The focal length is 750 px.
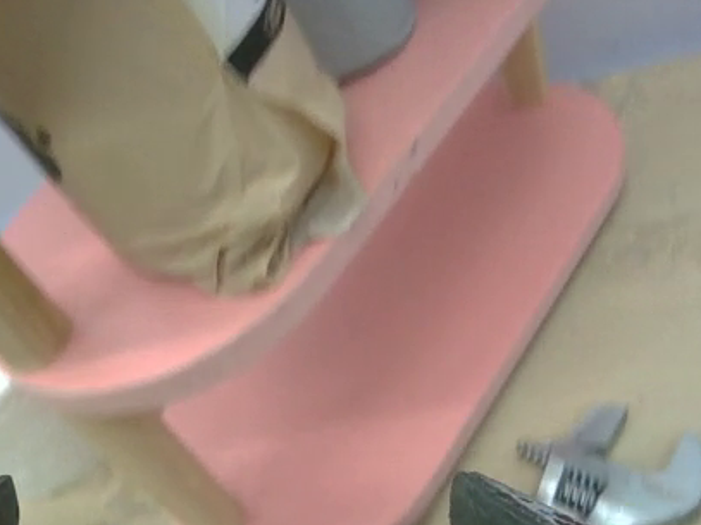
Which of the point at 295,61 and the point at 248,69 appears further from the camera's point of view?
the point at 295,61

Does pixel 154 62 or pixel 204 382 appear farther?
pixel 204 382

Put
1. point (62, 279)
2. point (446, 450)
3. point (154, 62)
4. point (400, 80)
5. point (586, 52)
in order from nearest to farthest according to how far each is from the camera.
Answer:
point (154, 62) → point (62, 279) → point (400, 80) → point (446, 450) → point (586, 52)

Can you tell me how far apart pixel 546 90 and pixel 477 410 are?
25.2 centimetres

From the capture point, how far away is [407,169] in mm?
295

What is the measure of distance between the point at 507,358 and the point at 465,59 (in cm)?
17.1

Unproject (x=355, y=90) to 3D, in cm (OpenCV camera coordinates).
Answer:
(0.1, -7.3, 32.6)

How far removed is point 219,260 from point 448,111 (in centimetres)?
11.6

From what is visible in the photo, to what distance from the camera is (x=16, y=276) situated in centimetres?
25.3

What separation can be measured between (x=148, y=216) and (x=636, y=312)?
0.303m

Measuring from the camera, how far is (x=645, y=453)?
38.6 centimetres

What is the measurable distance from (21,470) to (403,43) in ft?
1.137

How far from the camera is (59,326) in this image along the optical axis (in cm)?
27.1

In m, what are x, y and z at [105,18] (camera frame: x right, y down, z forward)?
(-0.067, -0.067, 0.201)

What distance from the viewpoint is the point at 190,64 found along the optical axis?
216 millimetres

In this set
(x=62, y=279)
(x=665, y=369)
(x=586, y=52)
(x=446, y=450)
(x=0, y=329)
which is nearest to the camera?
(x=0, y=329)

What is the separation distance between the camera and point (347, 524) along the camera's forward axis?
0.374 m

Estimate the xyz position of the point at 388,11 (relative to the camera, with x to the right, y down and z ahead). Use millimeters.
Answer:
(14, -103, 317)

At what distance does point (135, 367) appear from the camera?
25.4 cm

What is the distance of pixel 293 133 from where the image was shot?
0.246 m

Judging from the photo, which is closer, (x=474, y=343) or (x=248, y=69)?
(x=248, y=69)

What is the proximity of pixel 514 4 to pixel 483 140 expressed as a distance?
20.8cm

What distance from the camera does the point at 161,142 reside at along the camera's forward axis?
0.737 feet
